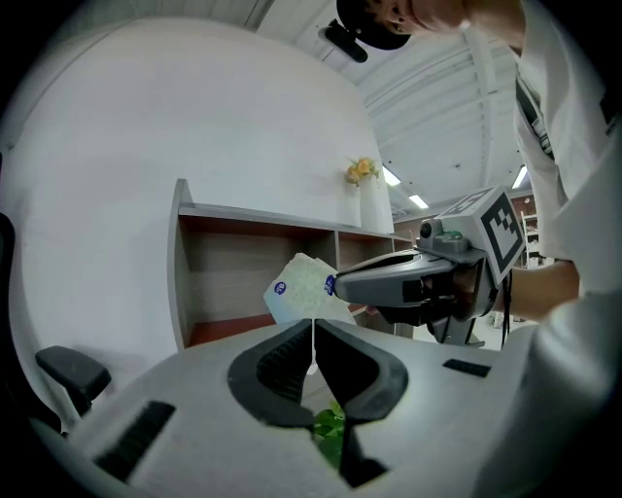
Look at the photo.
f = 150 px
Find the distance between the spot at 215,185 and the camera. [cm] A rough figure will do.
31 centimeters
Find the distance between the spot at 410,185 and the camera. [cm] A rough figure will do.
304 centimeters
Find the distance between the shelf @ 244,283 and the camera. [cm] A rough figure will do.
33 centimeters
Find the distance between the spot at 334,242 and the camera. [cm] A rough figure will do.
34 centimeters
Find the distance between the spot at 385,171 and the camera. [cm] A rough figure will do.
192 centimeters
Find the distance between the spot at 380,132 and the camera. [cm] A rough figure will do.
164 centimeters
